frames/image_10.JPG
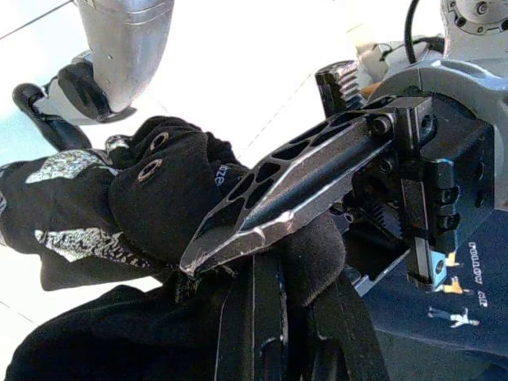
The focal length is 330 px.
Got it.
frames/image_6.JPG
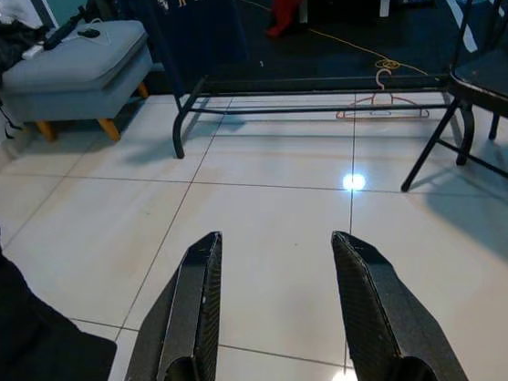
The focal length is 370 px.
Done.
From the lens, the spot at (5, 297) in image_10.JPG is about 638 millimetres away.
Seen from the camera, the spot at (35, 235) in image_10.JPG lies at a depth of 263 millimetres.
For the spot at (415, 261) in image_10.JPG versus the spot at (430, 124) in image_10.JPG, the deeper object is the spot at (415, 261) in image_10.JPG.
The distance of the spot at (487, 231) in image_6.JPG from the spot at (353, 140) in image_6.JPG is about 510 millimetres.
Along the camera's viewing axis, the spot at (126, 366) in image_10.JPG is 102 millimetres out.
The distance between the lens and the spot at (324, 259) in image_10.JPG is 81 millimetres.
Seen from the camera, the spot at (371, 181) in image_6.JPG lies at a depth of 1159 millimetres.
